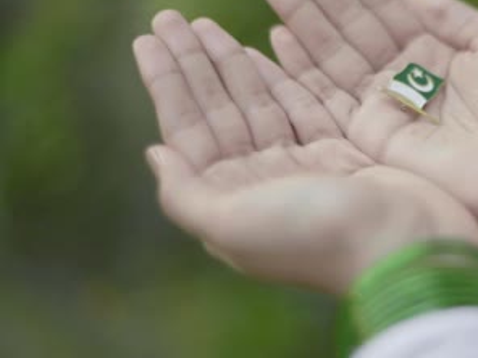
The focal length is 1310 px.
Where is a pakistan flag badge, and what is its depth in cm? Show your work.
Position in the image: (415, 89)
Endpoints: (391, 83), (436, 94)
Apparent span = sqrt((436 - 391)**2 + (94 - 83)**2) = 46 px
True span ~ 1.9 cm
Distance from the camera = focal length * true span / apparent span = 1310 * 1.9 / 46 = 54.1 cm
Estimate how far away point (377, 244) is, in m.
0.43
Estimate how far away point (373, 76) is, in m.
0.56
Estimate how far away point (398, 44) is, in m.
0.58
